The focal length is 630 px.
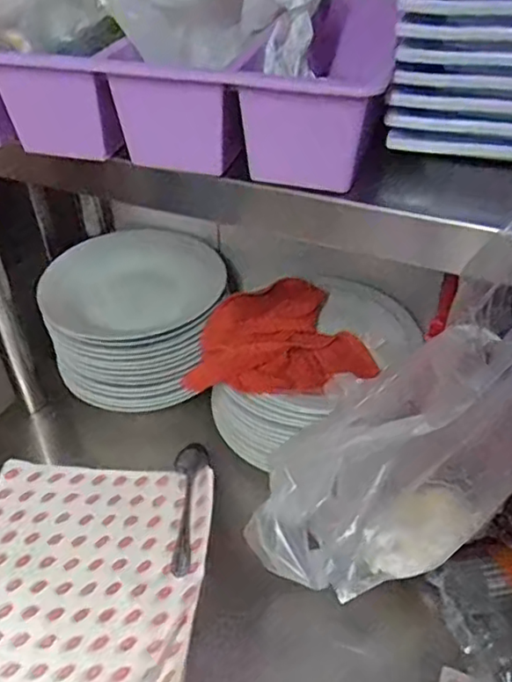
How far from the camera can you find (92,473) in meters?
0.750

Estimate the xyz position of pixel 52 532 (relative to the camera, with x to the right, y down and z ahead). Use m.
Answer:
(-0.224, 0.210, 0.696)

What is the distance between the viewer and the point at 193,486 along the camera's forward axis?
2.382ft

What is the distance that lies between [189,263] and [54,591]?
0.436m

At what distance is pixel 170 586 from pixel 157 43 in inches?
19.70

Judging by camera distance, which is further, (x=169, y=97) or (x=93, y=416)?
(x=93, y=416)

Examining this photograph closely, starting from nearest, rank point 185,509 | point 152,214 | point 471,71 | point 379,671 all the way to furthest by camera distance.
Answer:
point 471,71 → point 379,671 → point 185,509 → point 152,214

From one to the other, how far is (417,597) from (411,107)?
0.464 m

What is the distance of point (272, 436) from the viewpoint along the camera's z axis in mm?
677

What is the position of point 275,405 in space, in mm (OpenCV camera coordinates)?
(20, 66, 645)

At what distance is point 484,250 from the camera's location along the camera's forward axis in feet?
1.371

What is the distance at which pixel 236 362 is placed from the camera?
0.647 metres

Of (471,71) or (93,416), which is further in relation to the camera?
(93,416)

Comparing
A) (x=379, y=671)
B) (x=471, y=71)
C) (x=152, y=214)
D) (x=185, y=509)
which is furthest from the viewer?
(x=152, y=214)

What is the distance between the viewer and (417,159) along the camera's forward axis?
46.3cm

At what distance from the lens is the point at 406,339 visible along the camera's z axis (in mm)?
711

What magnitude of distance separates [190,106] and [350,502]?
12.74 inches

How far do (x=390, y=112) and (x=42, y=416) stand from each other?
0.620 meters

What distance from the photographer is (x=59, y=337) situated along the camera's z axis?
763 millimetres

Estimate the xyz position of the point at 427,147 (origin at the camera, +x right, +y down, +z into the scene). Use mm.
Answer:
(124, -141, 456)

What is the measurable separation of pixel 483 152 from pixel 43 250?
581 millimetres

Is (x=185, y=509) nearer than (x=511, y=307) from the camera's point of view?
No

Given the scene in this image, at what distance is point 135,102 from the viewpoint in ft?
1.447
